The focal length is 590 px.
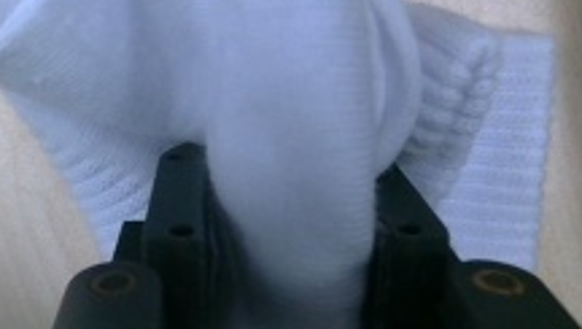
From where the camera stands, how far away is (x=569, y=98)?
0.390 ft

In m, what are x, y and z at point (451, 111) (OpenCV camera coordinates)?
(0.025, -0.008, 0.096)

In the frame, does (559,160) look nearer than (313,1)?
No

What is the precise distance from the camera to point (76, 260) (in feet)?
0.42

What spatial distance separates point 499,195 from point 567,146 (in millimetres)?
25

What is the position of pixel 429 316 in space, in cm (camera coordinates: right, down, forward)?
(1.8, 2.0, 8.1)

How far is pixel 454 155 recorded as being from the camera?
99mm

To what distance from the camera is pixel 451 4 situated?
103 millimetres

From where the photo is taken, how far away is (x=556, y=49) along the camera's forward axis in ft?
0.38

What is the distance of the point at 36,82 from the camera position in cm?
9.1

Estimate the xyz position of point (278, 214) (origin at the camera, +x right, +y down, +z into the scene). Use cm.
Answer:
(-0.2, 0.7, 8.6)

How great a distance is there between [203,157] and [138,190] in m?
0.02

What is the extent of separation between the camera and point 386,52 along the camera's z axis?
9.2 cm

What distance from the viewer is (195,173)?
9.1 cm

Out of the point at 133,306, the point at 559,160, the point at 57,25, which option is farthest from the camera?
the point at 559,160

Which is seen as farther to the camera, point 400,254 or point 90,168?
point 90,168

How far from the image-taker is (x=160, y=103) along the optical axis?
97 millimetres

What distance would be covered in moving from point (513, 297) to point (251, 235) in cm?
3.6

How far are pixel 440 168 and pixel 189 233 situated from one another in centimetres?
4.5

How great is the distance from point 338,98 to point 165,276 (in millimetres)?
34

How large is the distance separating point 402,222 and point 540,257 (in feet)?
0.14

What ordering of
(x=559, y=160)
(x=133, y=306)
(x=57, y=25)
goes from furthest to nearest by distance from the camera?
1. (x=559, y=160)
2. (x=57, y=25)
3. (x=133, y=306)

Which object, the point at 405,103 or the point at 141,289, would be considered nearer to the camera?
the point at 141,289
